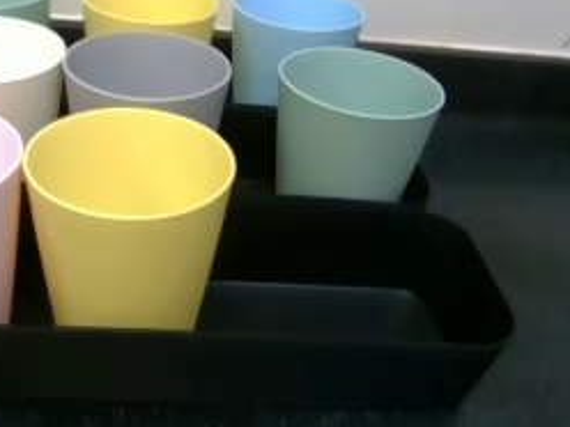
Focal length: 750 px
**Question:** Measured horizontally, which is nearer the left border of the photo: the yellow cup at [127, 168] or the green cup at [352, 132]?
(a) the yellow cup
(b) the green cup
**Answer:** a

**Question:** If a crop box centered on the green cup at [352, 132] were slid until it was centered on the yellow cup at [127, 168], would it slide right or left?
(a) right
(b) left
**Answer:** b

